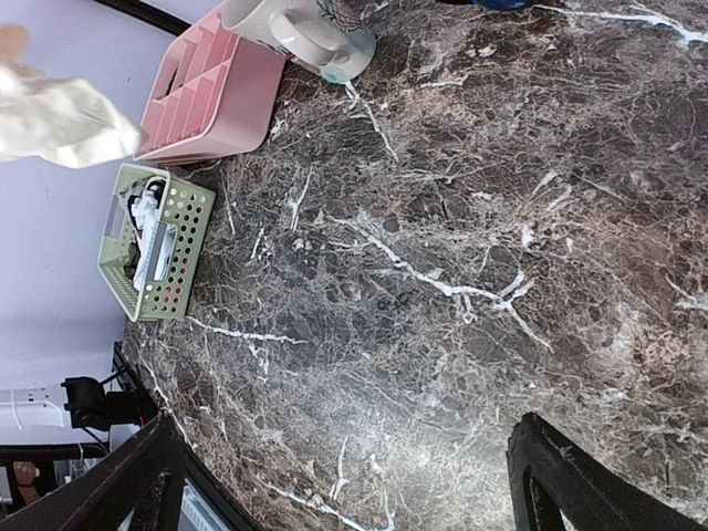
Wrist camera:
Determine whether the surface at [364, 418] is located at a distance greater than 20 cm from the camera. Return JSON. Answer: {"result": true}
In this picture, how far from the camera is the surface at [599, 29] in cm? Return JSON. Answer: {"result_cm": 20.7}
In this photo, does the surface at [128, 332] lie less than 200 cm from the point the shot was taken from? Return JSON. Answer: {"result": true}
